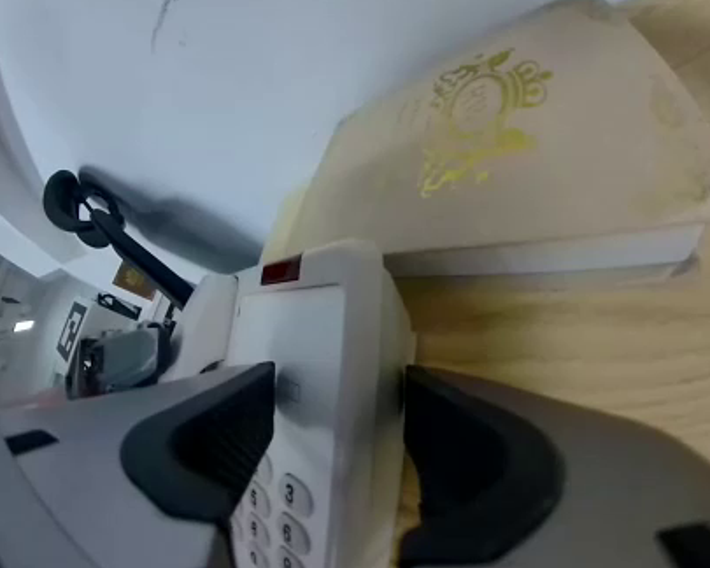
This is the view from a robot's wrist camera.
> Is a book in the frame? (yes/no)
Yes.
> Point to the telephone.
column 312, row 360
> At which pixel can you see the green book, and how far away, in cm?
Can't see any green book.
